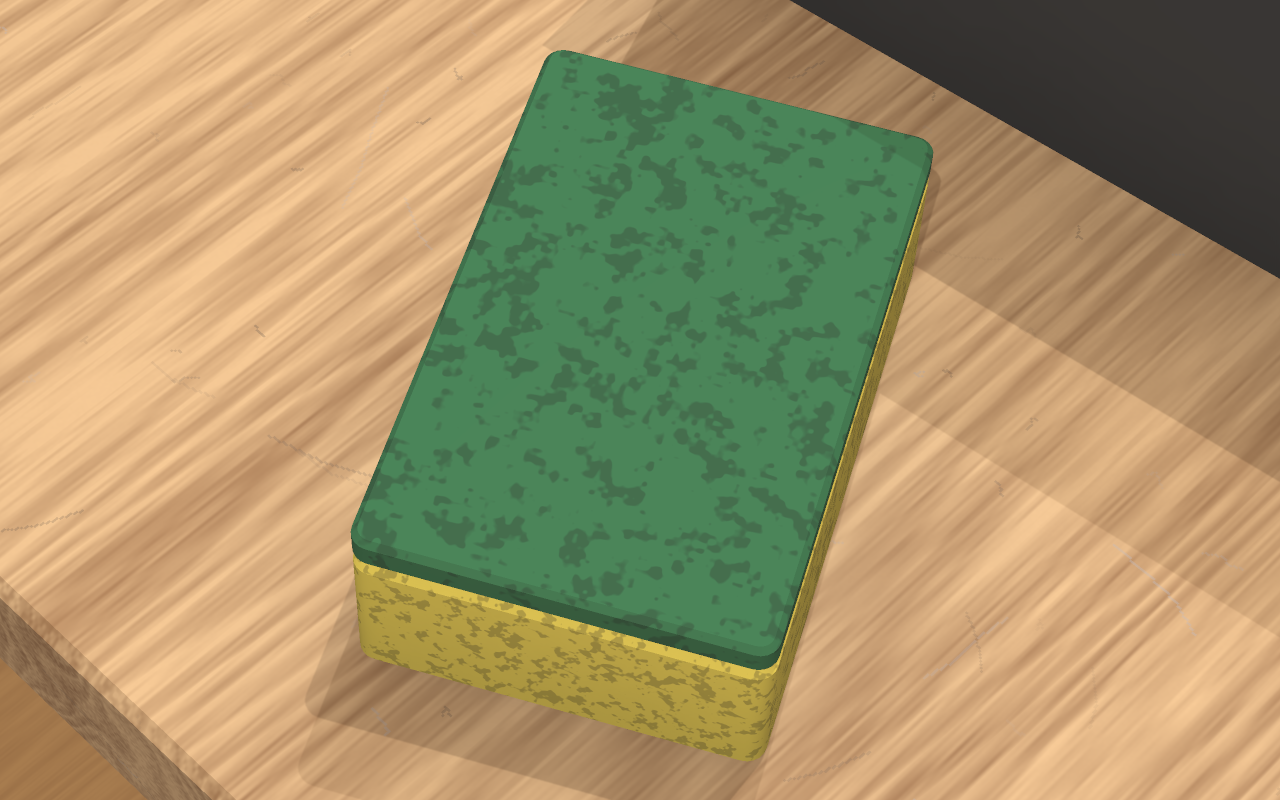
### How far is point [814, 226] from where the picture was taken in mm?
484 mm

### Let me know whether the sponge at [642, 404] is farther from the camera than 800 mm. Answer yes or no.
No

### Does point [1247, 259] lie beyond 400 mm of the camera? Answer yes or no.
Yes

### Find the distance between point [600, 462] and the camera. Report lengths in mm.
458 mm

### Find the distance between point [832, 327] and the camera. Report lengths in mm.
473 mm

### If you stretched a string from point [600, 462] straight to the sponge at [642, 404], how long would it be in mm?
12 mm

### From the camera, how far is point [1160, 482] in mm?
501 mm

